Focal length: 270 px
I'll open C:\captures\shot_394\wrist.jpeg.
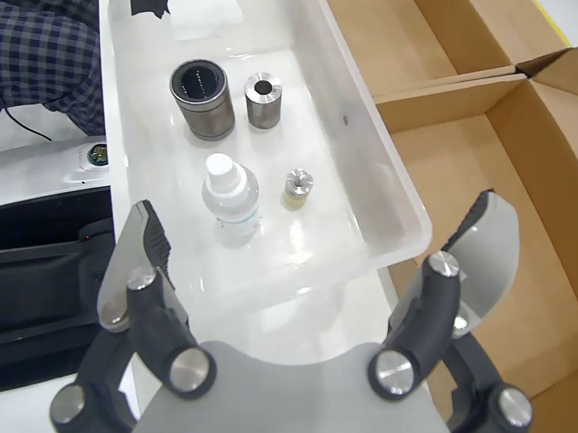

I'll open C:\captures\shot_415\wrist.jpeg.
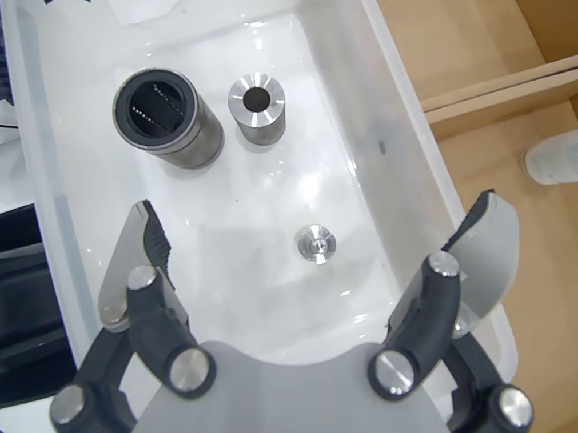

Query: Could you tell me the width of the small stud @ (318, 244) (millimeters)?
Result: Approximately 34 mm.
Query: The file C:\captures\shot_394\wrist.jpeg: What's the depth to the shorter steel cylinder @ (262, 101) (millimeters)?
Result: Roughly 274 mm from the viewpoint.
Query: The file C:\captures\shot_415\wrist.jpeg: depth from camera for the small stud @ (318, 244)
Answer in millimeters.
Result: Its depth is about 226 mm.
